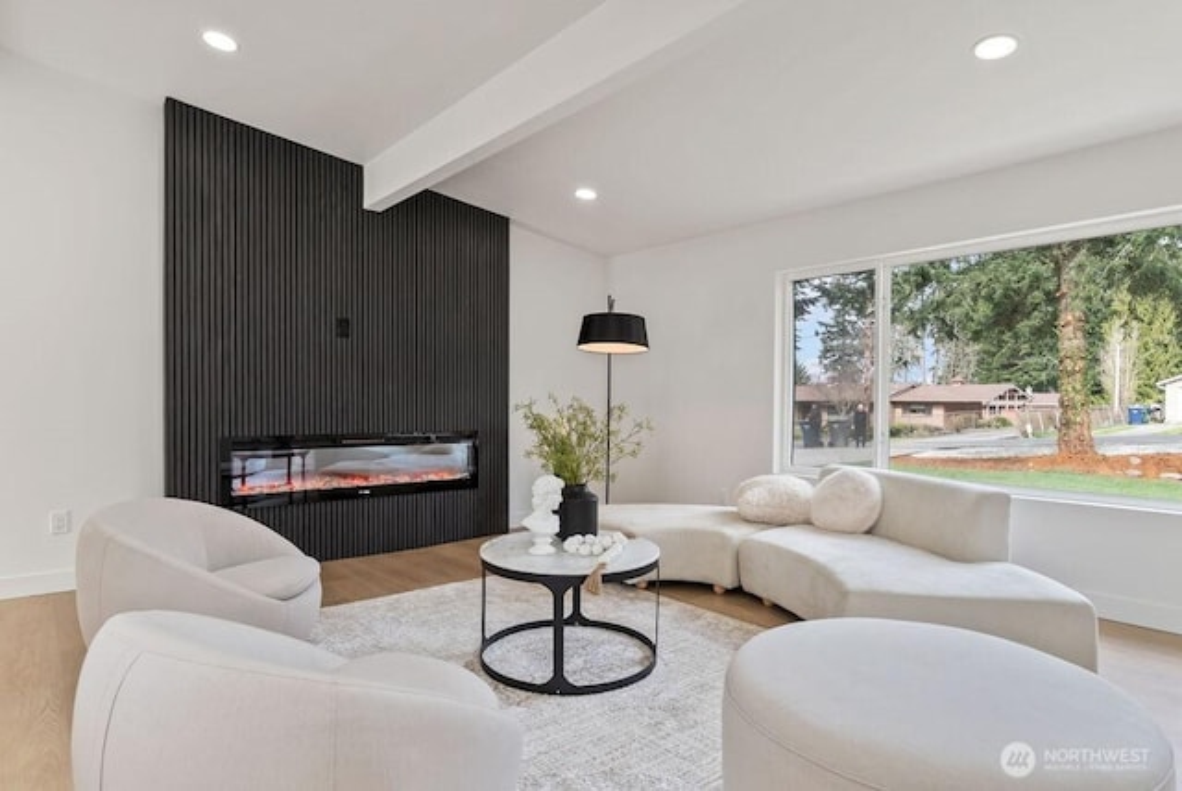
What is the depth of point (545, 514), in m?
2.793
